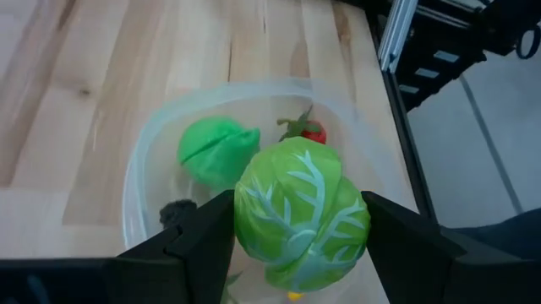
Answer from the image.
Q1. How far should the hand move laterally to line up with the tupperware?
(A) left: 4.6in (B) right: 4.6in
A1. (A)

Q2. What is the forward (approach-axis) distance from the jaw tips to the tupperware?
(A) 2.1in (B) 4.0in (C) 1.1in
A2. (B)

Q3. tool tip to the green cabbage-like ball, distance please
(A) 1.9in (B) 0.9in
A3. (B)

